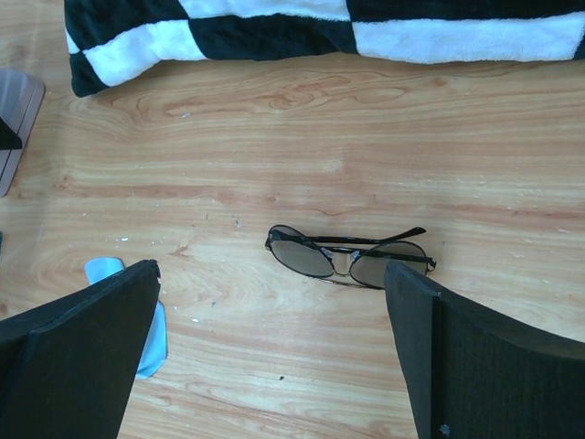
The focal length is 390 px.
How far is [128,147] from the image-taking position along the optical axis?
0.447 m

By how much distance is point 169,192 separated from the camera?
0.419m

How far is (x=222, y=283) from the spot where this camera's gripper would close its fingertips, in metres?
0.245

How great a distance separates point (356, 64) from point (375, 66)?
0.69 inches

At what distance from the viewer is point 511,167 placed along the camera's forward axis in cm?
31.5

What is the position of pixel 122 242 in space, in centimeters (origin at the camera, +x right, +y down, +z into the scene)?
(-18.8, 2.6, 43.0)

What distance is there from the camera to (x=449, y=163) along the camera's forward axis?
1.086ft

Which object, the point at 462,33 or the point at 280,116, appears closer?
the point at 462,33

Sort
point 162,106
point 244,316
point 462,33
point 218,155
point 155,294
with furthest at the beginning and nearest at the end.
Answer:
point 162,106, point 218,155, point 244,316, point 462,33, point 155,294

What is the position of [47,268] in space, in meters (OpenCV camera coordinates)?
(-0.291, 0.058, 0.460)

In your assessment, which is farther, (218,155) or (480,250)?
(218,155)

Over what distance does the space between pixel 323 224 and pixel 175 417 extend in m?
0.235

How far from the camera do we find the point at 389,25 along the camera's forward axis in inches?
10.95

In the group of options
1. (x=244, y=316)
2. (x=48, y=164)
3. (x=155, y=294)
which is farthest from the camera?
(x=48, y=164)

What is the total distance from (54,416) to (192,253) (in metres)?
0.320

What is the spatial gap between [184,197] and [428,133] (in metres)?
0.247

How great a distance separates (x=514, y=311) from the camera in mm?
299

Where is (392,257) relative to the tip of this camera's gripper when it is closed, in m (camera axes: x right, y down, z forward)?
(0.092, 0.013, 0.180)

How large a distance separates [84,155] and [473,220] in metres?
0.432

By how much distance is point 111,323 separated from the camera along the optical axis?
10.9cm

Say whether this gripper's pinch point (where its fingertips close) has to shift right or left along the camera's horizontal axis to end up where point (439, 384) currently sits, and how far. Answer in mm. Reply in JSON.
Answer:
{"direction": "right", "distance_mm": 45}

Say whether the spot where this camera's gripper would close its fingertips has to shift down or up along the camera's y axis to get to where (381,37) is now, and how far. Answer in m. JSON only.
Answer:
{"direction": "up", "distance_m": 0.154}

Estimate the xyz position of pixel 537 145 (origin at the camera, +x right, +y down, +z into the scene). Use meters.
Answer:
(0.193, -0.058, 0.311)

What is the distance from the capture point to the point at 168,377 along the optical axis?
386mm

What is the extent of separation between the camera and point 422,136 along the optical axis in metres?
0.341

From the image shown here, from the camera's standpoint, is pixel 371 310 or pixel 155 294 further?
pixel 371 310

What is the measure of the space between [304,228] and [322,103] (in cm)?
12.1
